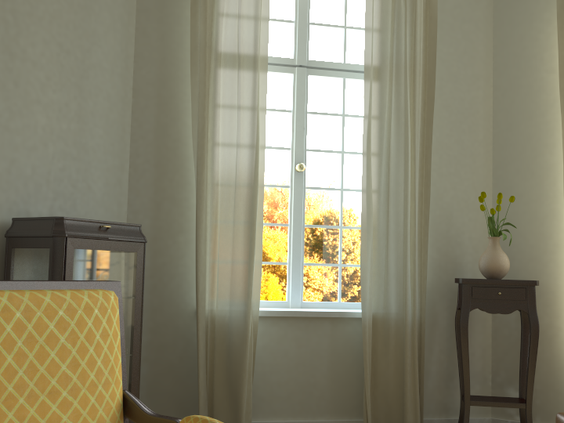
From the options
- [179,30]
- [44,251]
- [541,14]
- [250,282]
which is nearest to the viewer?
[44,251]

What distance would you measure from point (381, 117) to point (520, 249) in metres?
1.42

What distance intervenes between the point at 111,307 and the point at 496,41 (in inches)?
167

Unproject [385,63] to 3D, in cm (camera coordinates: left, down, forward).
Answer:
(-74, -105, 496)

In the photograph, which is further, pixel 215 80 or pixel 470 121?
pixel 470 121

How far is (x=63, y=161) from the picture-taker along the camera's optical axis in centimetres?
425

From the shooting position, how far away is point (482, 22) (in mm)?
5353

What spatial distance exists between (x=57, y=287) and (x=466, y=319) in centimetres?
339

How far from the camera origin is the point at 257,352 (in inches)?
189

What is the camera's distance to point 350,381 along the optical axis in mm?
4917

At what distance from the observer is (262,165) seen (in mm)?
4730

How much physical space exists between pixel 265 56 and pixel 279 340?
197cm

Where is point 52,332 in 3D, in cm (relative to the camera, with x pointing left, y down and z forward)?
(61, 32, 183)

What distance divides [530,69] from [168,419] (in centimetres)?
422

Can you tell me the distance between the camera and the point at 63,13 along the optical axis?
4.28m

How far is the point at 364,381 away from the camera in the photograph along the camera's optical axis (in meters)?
4.75

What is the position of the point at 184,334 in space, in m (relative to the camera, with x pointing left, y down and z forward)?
(0.66, 0.84, 4.70)

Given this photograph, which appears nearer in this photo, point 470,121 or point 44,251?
point 44,251

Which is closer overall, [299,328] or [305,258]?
[299,328]

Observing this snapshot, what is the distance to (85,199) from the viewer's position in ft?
14.4

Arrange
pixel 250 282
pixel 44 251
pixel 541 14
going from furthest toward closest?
pixel 541 14
pixel 250 282
pixel 44 251

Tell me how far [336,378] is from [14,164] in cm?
258

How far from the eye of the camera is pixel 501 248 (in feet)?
17.0
